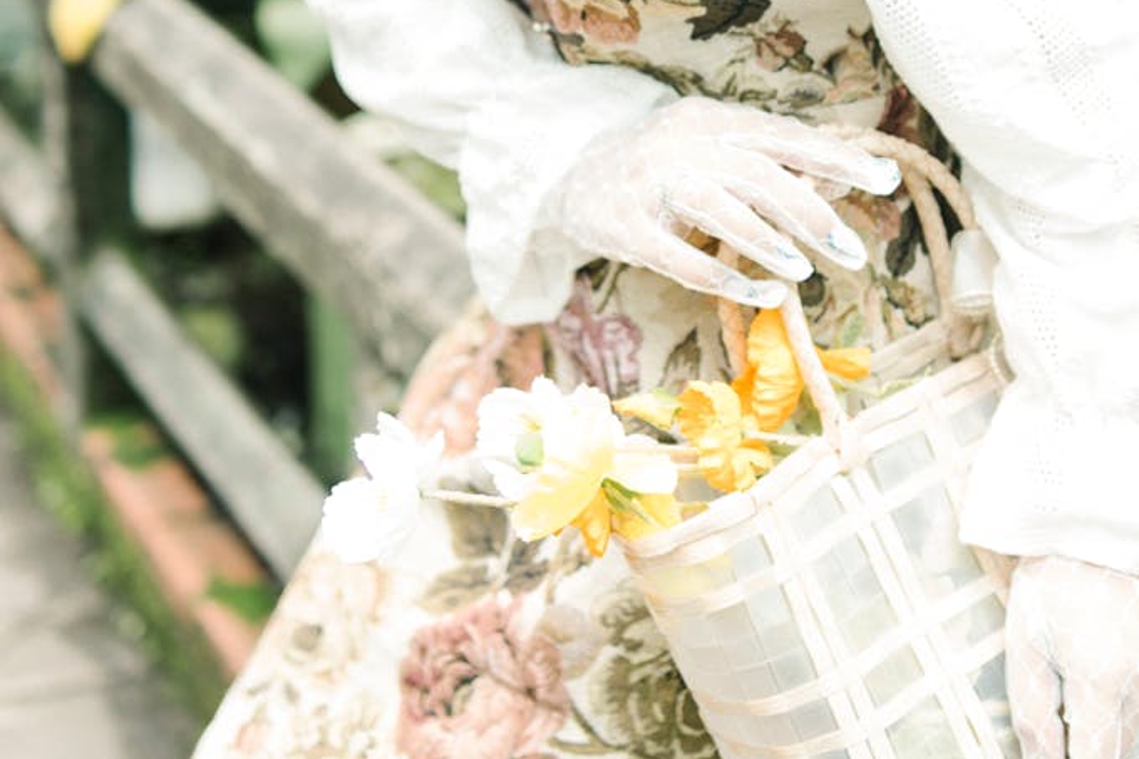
> how far away is the ruffled cuff at [533, 180] from the camera in this shot
Give it in feet. Round it.
5
> Of the lace glove at [717, 196] and the weathered wood plank at [292, 175], which lies nearer to the camera?
lace glove
> how far the ruffled cuff at [533, 180] from the weathered wood plank at [292, 175]
Give it in feet. Round it.
3
> Tell me whether the point at [42, 593] is closer to the camera than the point at [1114, 270].
No.
> Depth check: which is nearer the camera, the point at [109, 439] or the point at [838, 513]?
point at [838, 513]
> How far is the point at [42, 593] away from the point at [838, 513]? Give it in feet. Round it.
5
